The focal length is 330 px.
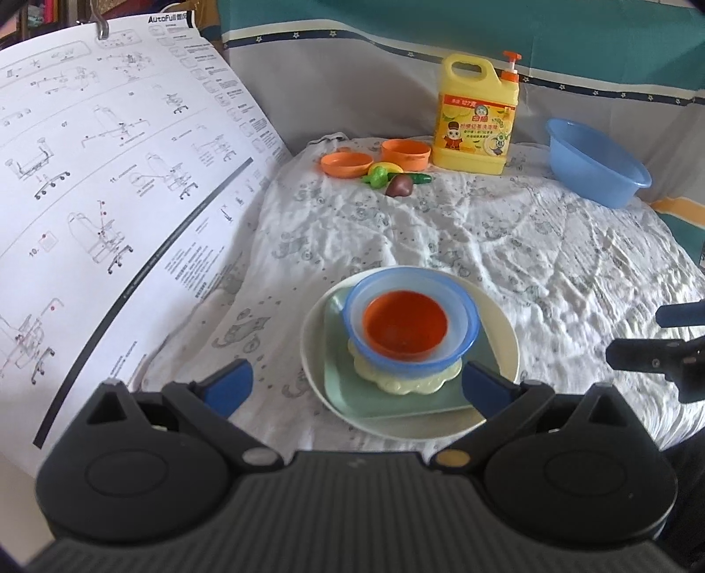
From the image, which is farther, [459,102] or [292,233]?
[459,102]

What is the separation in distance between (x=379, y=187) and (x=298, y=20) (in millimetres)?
475

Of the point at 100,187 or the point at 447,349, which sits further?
the point at 100,187

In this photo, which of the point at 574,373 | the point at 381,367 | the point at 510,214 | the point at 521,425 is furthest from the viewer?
the point at 510,214

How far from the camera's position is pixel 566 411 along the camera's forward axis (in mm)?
76

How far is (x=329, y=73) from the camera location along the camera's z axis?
0.63 metres

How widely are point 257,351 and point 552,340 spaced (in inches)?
11.40

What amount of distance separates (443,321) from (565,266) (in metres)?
0.26

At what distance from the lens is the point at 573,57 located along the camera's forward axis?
479 mm

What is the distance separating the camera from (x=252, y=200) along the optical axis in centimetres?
50.9

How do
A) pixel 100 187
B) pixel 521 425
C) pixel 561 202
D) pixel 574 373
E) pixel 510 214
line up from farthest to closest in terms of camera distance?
pixel 561 202 > pixel 510 214 > pixel 100 187 > pixel 574 373 > pixel 521 425

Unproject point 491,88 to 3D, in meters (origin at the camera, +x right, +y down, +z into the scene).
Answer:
(0.242, -0.346, 0.473)

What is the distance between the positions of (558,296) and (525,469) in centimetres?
34.9

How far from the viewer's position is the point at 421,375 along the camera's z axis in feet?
0.74

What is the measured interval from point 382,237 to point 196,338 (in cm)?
25.3

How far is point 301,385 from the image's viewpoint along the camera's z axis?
0.26m

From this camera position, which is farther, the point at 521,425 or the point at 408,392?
the point at 408,392

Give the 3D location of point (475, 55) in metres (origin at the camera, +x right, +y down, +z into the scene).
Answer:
(0.271, -0.513, 0.573)

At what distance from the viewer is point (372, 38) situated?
0.58 meters

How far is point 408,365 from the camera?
0.22m

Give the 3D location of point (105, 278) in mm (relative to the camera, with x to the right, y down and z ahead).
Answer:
(-254, -4, 262)

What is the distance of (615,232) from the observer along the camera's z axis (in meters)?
0.45

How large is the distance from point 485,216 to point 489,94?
0.24 m
